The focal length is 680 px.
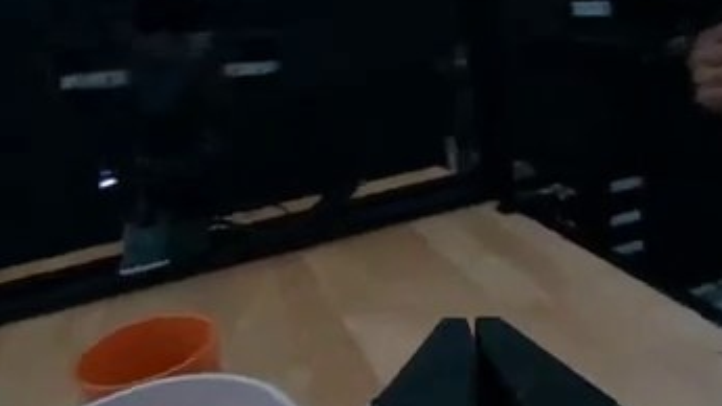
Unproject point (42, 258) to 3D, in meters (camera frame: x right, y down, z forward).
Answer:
(-0.380, 0.068, 0.834)

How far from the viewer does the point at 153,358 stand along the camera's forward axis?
0.42 m

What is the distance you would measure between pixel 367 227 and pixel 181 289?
22.1 cm

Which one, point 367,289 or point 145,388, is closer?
point 145,388

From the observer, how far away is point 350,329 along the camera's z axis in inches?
22.57

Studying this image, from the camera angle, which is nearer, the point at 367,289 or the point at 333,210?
the point at 367,289

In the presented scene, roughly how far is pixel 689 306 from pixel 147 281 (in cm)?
52.9

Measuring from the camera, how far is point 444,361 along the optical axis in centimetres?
8.7

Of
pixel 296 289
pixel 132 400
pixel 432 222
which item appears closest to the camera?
pixel 132 400

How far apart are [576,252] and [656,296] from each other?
11.7 centimetres

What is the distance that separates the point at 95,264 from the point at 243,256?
0.17m

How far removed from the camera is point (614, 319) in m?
0.53

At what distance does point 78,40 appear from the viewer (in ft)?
1.77

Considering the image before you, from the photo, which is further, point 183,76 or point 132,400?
point 183,76

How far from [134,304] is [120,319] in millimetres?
31

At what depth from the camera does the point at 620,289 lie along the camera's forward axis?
57.6cm

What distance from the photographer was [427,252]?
0.71 m

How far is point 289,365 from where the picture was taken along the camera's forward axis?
20.82 inches

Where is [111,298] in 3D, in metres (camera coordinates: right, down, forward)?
(-0.254, 0.098, 0.707)

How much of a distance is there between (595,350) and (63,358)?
0.44 metres

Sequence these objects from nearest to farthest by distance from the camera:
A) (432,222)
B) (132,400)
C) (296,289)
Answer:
(132,400) → (296,289) → (432,222)

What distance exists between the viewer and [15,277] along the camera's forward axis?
782mm

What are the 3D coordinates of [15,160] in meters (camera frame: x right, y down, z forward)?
(-0.393, -0.048, 0.801)
